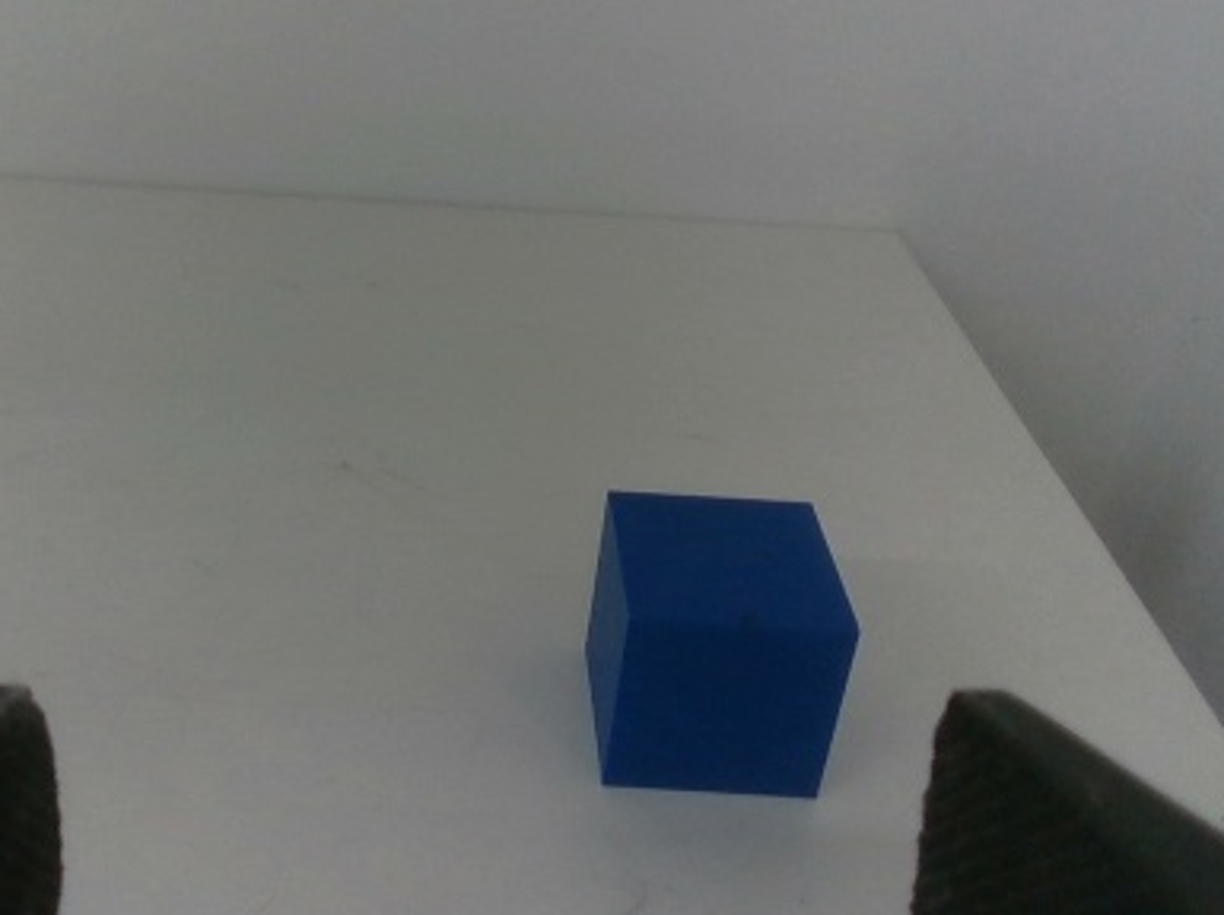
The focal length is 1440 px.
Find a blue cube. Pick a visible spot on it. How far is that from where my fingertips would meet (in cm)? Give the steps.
Where the fingertips would meet: at (503, 781), depth ≈ 11.9 cm
Blue cube: at (716, 637), depth ≈ 31.5 cm
Ahead = object depth − fingertip depth = 31.5 − 11.9 = 19.6 cm
Right of the fingertips ≈ 5.8 cm
Down from the fingertips ≈ 2.1 cm
Total distance = √(ahead² + right² + down²) = √(19.6² + 5.8² + 2.1²) = 20.5 cm
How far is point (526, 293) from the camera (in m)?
0.579
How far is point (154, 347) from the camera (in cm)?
51.4
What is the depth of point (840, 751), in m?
0.359
